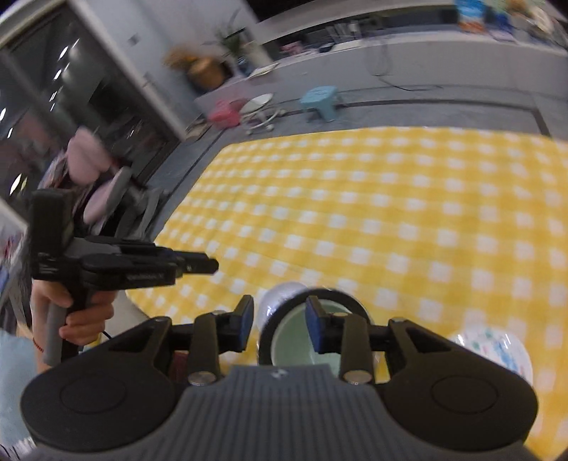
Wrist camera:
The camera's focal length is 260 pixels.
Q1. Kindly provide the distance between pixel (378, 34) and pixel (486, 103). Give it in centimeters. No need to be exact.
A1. 83

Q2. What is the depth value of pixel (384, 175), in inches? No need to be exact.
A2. 18

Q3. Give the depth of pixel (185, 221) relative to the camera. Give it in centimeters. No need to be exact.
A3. 69

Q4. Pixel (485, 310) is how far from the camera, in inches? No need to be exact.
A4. 10

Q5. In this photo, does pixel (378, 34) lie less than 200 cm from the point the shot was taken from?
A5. yes

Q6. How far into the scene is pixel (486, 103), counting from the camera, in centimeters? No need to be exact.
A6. 94

